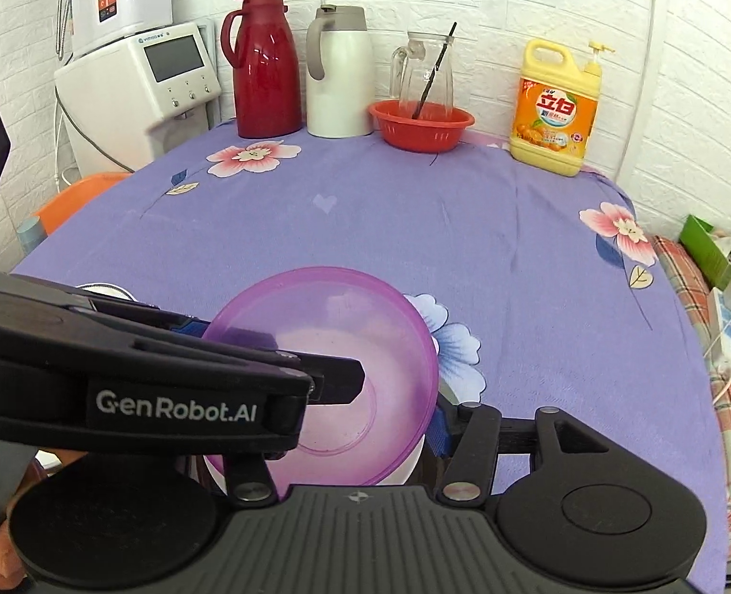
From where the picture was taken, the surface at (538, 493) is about 5.0 cm away.
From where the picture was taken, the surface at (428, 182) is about 47.4 cm away.
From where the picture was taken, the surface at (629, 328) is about 27.6 cm away.
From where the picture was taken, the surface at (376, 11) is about 54.5 cm away.
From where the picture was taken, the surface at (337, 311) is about 14.6 cm away.
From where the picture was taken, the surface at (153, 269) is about 32.3 cm away.
